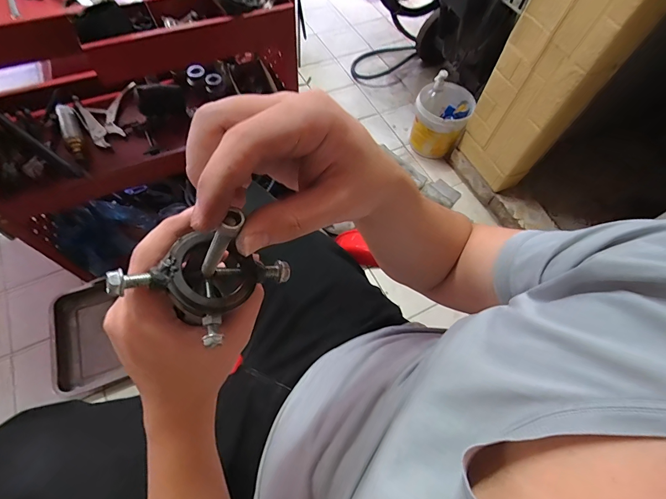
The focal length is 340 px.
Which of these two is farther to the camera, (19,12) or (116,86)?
(116,86)

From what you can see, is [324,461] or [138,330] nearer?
[138,330]

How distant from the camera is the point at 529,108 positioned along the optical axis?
0.88 m

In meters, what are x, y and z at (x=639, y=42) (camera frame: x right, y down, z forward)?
(0.666, -0.451, 0.750)

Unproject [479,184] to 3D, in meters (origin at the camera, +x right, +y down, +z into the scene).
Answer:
(0.503, -0.225, 1.187)

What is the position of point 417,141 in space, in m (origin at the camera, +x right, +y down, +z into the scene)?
(0.304, -0.389, 1.244)

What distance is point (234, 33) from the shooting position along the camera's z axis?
77.3 cm

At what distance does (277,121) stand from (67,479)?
44.9cm

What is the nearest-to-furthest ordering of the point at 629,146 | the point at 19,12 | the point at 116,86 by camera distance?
the point at 19,12
the point at 116,86
the point at 629,146

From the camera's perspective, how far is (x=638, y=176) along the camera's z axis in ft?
3.92

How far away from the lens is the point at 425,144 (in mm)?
1239

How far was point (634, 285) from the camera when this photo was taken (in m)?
0.20

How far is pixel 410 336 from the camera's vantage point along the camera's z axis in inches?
14.73

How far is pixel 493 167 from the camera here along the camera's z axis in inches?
43.33

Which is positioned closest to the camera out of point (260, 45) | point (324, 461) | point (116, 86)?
point (324, 461)

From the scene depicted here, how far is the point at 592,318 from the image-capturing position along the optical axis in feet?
0.68

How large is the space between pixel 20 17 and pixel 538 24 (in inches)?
37.81

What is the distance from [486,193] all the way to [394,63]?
71.4 cm

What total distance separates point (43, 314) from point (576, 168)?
165.1 cm

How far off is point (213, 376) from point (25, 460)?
331 mm

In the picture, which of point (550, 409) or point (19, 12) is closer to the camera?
point (550, 409)

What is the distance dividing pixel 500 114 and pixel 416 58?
58.8cm

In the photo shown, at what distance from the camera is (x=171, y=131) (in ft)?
2.76
